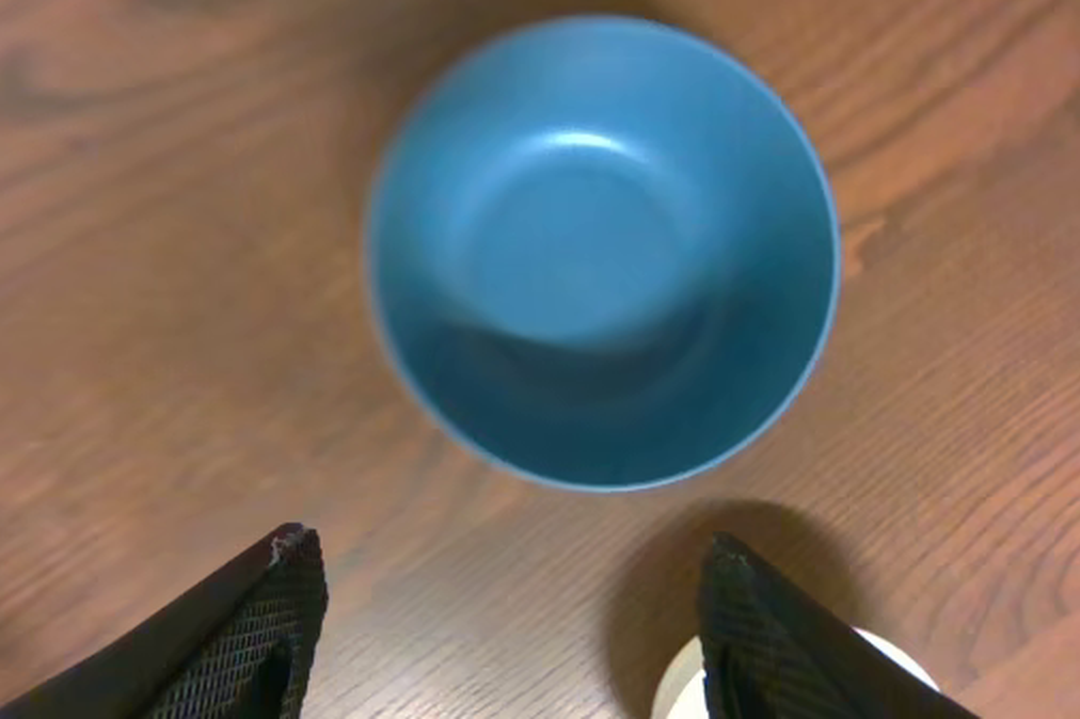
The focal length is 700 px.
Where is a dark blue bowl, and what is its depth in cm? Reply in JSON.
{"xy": [605, 250], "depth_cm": 30.7}
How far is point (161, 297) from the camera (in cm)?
29.9
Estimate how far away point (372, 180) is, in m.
0.304
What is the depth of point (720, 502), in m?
0.305
